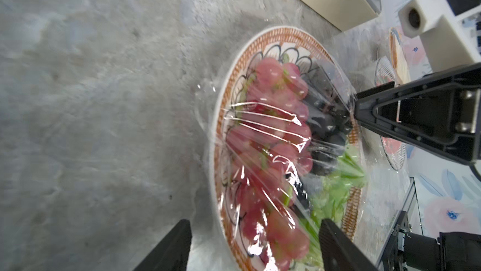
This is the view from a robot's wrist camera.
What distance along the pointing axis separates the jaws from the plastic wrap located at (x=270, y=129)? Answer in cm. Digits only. 3.7
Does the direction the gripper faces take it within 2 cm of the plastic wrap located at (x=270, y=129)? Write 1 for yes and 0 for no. 0
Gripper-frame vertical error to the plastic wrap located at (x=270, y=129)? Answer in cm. up by 3.2
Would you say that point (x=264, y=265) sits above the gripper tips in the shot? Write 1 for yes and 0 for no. 0
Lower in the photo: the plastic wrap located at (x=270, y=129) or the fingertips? the fingertips
